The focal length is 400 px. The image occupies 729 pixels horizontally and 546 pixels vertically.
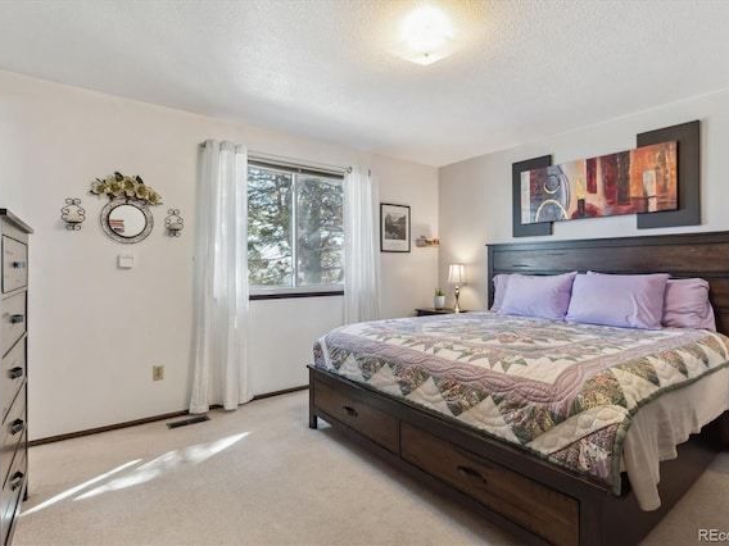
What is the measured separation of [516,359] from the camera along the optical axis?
71.1 inches

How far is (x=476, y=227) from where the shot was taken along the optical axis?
4581mm

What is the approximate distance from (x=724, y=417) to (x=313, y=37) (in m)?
3.36

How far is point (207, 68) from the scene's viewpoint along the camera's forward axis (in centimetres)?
257

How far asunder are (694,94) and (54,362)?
4.94 meters

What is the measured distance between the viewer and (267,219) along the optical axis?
382 cm

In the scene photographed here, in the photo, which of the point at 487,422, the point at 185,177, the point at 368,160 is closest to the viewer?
the point at 487,422

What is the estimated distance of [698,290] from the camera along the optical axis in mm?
2689

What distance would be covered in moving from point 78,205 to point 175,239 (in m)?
0.66

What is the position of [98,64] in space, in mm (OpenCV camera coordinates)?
(-1658, -1300, 2538)

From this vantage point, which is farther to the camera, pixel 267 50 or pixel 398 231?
pixel 398 231

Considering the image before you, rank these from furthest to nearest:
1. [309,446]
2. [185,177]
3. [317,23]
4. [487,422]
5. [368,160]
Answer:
1. [368,160]
2. [185,177]
3. [309,446]
4. [317,23]
5. [487,422]

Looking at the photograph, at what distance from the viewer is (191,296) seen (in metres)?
3.34

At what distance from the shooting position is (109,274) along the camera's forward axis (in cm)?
301

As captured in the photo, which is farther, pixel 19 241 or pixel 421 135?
pixel 421 135

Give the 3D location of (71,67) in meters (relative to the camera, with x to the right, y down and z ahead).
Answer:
(-1.85, -1.30, 2.58)

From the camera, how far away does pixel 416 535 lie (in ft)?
5.72

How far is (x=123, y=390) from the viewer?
305 cm

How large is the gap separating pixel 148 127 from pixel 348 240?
1.97 m

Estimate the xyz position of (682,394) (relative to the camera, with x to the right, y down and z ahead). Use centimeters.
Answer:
(141, 54, 176)

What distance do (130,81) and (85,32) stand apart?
0.57m

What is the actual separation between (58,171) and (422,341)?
8.95 ft

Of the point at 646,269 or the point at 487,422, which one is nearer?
the point at 487,422
